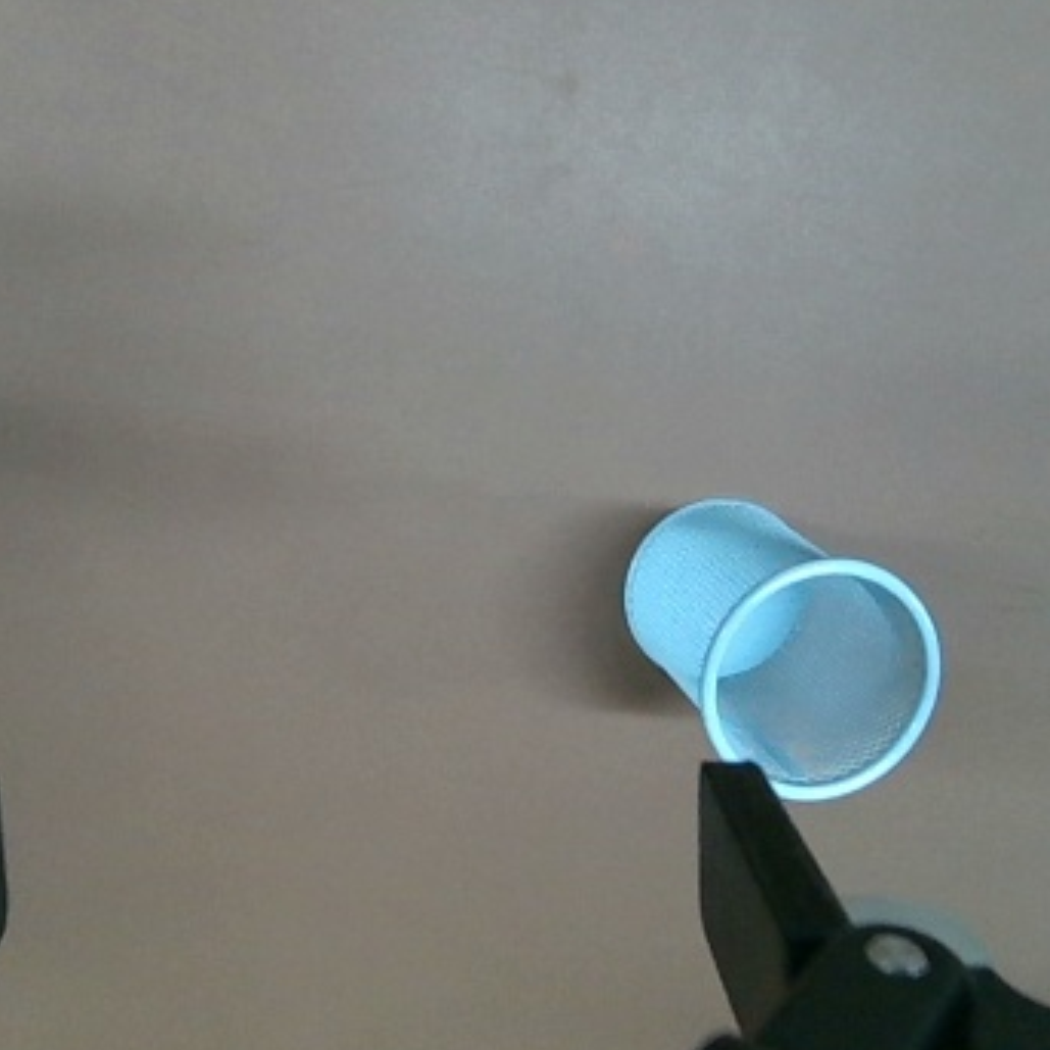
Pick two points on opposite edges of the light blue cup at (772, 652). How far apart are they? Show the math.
True size: about 12.7 cm
Opposite edges: (625, 578), (926, 729)
Size in the image = sqrt((926 - 625)^2 + (729 - 578)^2) = 337 px
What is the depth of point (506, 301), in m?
0.479
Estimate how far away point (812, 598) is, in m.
0.501
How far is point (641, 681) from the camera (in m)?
0.514
